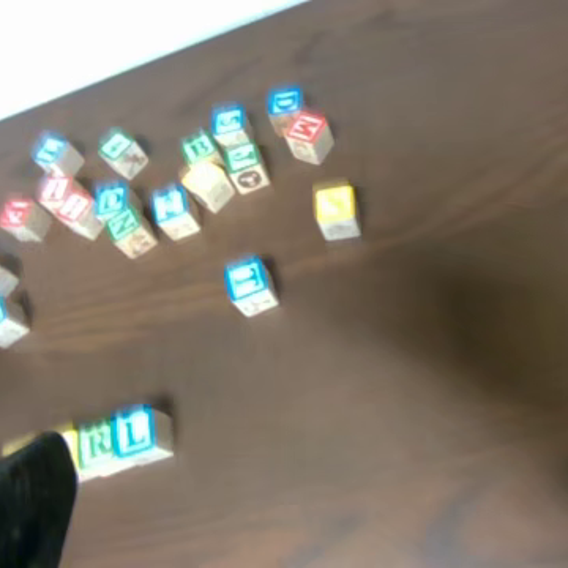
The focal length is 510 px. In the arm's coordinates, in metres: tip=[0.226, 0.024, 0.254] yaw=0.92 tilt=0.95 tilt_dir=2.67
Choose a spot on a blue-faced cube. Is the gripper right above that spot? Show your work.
Blue-faced cube: at (246, 275)
Spot straight below the gripper: (419, 532)
Offset right in the picture ≈ -0.115 m
Offset up in the picture ≈ 0.179 m
Picture right, in the arm's axes = (cos(yaw), sin(yaw)) = (cos(0.92), sin(0.92)) = (0.606, 0.796)
Picture up, in the arm's axes = (-sin(yaw), cos(yaw)) = (-0.796, 0.606)
Move = offset right × picture right + offset up × picture up = -0.115 × (0.606, 0.796) + 0.179 × (-0.796, 0.606) = (-0.212, 0.017) m
New position = tip + move = (0.226, 0.024) + (-0.212, 0.017) = (0.014, 0.041) m
Length of the move = √((-0.212)² + 0.017²) = 0.213 m
Lined up (within 0.02 m)? 0.213 ≥ 0.02, so no
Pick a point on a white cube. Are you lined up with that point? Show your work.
White cube: at (0, 325)
Spot straight below the gripper: (419, 532)
Offset right in the picture ≈ -0.340 m
Offset up in the picture ≈ 0.158 m
Picture right, in the arm's axes = (cos(yaw), sin(yaw)) = (cos(0.92), sin(0.92)) = (0.606, 0.796)
Picture up, in the arm's axes = (-sin(yaw), cos(yaw)) = (-0.796, 0.606)
Move = offset right × picture right + offset up × picture up = -0.340 × (0.606, 0.796) + 0.158 × (-0.796, 0.606) = (-0.332, -0.175) m
New position = tip + move = (0.226, 0.024) + (-0.332, -0.175) = (-0.106, -0.151) m
Length of the move = √((-0.332)² + (-0.175)²) = 0.375 m
Lined up (within 0.02 m)? 0.375 ≥ 0.02, so no
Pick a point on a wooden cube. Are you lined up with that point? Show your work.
Wooden cube: at (310, 134)
Spot straight below the gripper: (419, 532)
Offset right in the picture ≈ -0.066 m
Offset up in the picture ≈ 0.311 m
Picture right, in the arm's axes = (cos(yaw), sin(yaw)) = (cos(0.92), sin(0.92)) = (0.606, 0.796)
Picture up, in the arm's axes = (-sin(yaw), cos(yaw)) = (-0.796, 0.606)
Move = offset right × picture right + offset up × picture up = -0.066 × (0.606, 0.796) + 0.311 × (-0.796, 0.606) = (-0.288, 0.136) m
New position = tip + move = (0.226, 0.024) + (-0.288, 0.136) = (-0.062, 0.160) m
Length of the move = √((-0.288)² + 0.136²) = 0.318 m
Lined up (within 0.02 m)? 0.318 ≥ 0.02, so no
